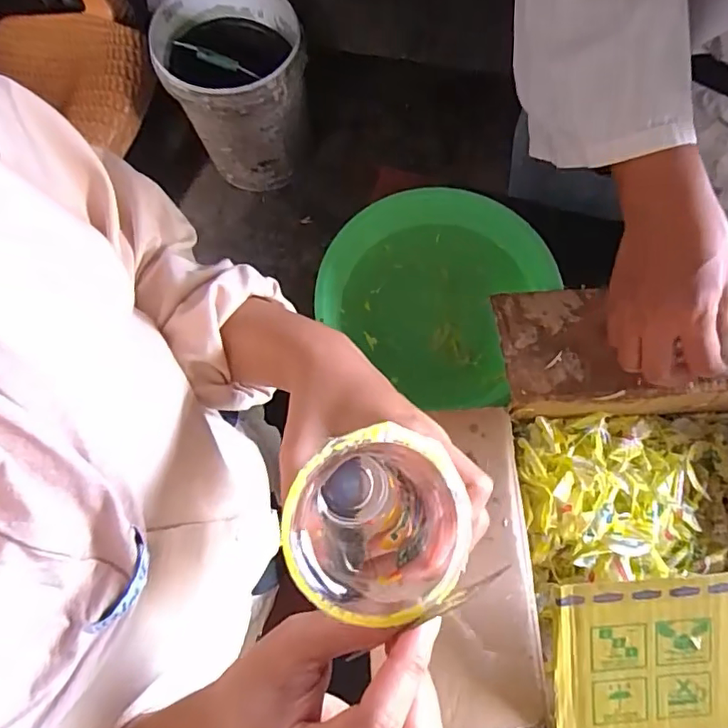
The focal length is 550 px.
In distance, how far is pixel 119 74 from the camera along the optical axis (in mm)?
1157

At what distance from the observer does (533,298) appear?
1.659ft

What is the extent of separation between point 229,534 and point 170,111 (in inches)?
44.05

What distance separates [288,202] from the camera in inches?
55.26

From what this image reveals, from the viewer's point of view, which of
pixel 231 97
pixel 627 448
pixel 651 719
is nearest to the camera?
pixel 651 719

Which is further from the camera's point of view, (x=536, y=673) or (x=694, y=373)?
(x=536, y=673)

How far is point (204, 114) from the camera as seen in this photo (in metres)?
1.143

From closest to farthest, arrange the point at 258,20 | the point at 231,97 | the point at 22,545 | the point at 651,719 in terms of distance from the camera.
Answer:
1. the point at 22,545
2. the point at 651,719
3. the point at 231,97
4. the point at 258,20

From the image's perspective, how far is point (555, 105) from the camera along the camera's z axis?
38.0cm

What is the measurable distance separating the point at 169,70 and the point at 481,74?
27.11 inches

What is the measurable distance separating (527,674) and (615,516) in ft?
0.479

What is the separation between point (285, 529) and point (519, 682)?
27.8cm

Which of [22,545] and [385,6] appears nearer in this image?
[22,545]

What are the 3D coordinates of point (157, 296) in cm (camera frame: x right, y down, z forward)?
(-12.2, -4.1, 33.5)

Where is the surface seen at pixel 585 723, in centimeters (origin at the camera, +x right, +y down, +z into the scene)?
(15.2, 24.5, 37.7)

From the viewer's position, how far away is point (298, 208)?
1.408 m

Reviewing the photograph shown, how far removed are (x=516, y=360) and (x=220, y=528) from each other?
268 millimetres

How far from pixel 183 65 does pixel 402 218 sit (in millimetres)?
757

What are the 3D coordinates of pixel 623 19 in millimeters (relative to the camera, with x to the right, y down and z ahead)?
(167, -222, 337)

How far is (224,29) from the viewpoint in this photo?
1195mm

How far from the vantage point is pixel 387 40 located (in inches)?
49.94

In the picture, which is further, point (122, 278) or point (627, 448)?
point (627, 448)

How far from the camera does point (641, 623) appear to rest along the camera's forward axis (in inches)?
14.34
